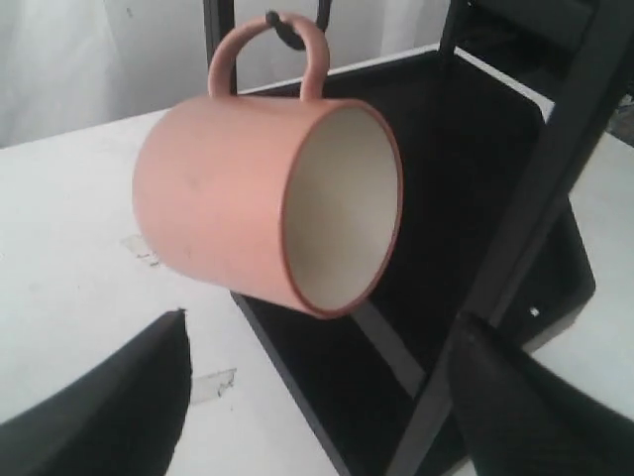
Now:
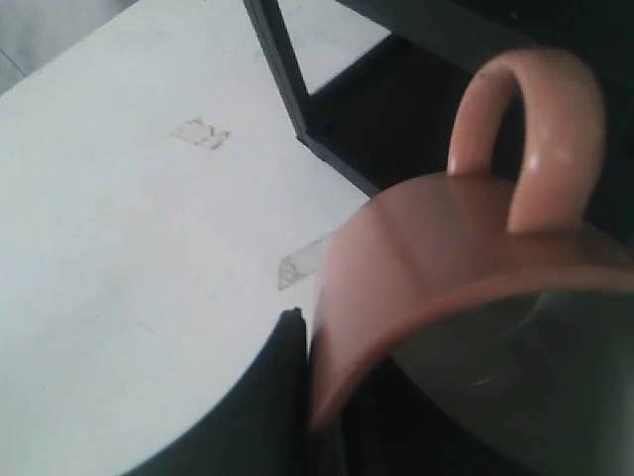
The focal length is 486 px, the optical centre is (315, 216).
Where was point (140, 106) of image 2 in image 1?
[102, 209]
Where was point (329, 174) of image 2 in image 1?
[243, 312]
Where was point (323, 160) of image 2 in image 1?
[241, 299]
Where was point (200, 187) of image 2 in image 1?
[133, 294]
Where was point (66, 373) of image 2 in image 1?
out of view
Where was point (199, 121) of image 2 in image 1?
[150, 237]
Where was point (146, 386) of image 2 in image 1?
hidden
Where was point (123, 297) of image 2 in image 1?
[32, 372]
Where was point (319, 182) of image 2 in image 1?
[233, 317]
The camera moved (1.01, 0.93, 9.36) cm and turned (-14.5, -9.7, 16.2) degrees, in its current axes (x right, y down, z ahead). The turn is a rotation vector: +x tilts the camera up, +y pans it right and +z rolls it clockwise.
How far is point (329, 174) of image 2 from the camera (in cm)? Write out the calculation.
Match in image 1: (243, 312)
Lens distortion: small
Corrected for the turn = (243, 312) rotated by (14.5, 9.7, -16.2) degrees = (337, 193)
Disparity in y = 193 − 174 = 19 px
Pixels from centre = 193 − 216 = -23 px
Depth = (focal length × move down − pixels from centre × move ahead) ÷ disparity = (486 × 0.93 − (-23) × 9.36) ÷ 19 = (451.98 − (-215.28)) ÷ 19 = 667.26 ÷ 19 = 35.1 cm
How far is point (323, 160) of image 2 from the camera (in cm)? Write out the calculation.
Match in image 1: (241, 299)
Lens distortion: small
Corrected for the turn = (241, 299) rotated by (14.5, 9.7, -16.2) degrees = (332, 182)
Disparity in y = 182 − 160 = 22 px
Pixels from centre = 182 − 216 = -34 px
Depth = (focal length × move down − pixels from centre × move ahead) ÷ disparity = (486 × 0.93 − (-34) × 9.36) ÷ 22 = (451.98 − (-318.24)) ÷ 22 = 770.22 ÷ 22 = 35.0 cm
